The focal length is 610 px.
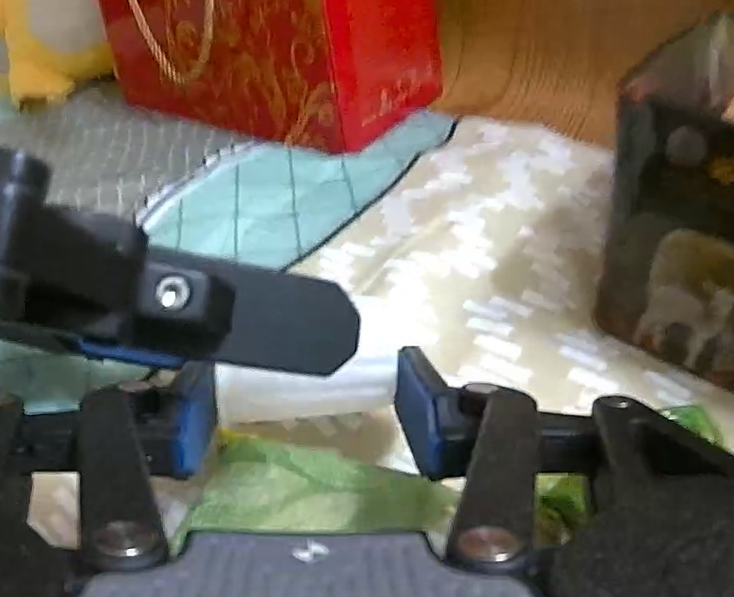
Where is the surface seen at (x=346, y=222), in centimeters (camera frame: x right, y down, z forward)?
(-0.8, -3.0, 24.0)

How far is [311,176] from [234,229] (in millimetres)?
46

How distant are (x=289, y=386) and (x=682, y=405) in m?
0.11

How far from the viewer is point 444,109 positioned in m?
0.32

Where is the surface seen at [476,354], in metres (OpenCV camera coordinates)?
(0.033, 0.017, 0.182)

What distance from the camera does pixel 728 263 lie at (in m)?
0.14

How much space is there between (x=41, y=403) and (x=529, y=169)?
211 mm

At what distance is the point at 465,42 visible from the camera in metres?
0.31

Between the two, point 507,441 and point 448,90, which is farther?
point 448,90

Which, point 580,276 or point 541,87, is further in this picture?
point 541,87

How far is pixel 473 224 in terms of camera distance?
22.9 centimetres

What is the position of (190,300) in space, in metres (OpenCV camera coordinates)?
(-0.032, 0.001, 0.109)

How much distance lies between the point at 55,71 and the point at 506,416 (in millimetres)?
416

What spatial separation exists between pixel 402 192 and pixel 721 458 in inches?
7.55

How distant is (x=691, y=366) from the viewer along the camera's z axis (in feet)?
0.53

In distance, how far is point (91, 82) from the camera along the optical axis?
0.40 m

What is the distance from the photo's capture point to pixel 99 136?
33.4cm

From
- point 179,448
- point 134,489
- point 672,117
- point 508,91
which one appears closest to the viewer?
point 134,489

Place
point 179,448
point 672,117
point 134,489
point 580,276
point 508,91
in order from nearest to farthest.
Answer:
point 134,489 → point 179,448 → point 672,117 → point 580,276 → point 508,91

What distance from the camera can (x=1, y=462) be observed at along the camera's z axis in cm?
6.6

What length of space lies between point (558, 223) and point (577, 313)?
0.05 meters

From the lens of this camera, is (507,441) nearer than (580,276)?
Yes

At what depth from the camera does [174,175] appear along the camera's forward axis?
0.929 feet
